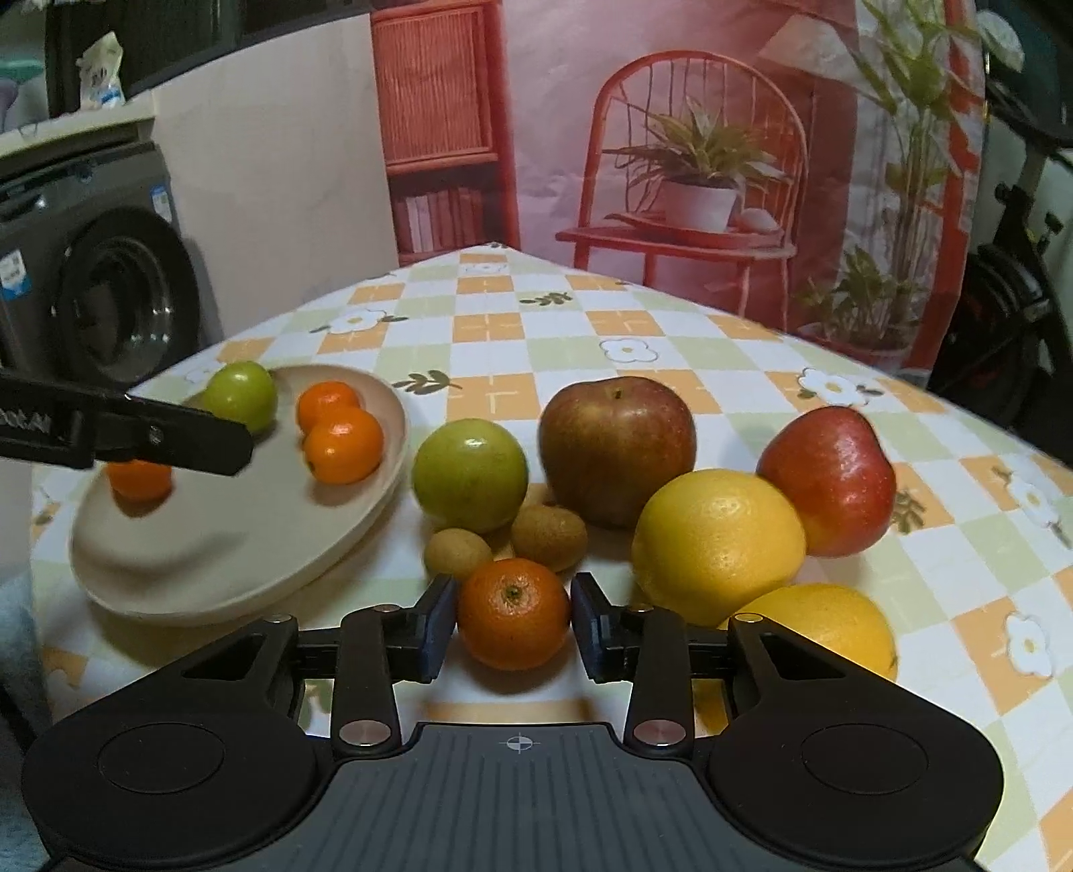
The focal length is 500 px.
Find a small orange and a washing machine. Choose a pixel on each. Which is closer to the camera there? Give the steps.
Small orange: at (514, 614), depth ≈ 13.0 cm
Washing machine: at (101, 282), depth ≈ 79.4 cm
Depths: 13.0 < 79.4
Answer: small orange
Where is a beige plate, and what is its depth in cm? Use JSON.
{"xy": [202, 564], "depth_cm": 20.0}
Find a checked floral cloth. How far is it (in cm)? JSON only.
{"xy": [671, 329], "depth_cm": 38.0}
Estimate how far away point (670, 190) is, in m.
0.728
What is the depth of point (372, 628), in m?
0.089
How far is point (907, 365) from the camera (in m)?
0.901
